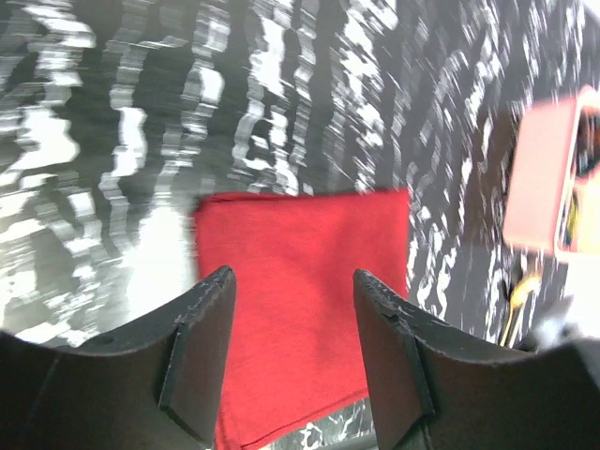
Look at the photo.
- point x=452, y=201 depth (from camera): 499mm
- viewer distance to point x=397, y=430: 88mm
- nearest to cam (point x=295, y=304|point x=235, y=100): point x=235, y=100
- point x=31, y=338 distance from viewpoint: 259mm
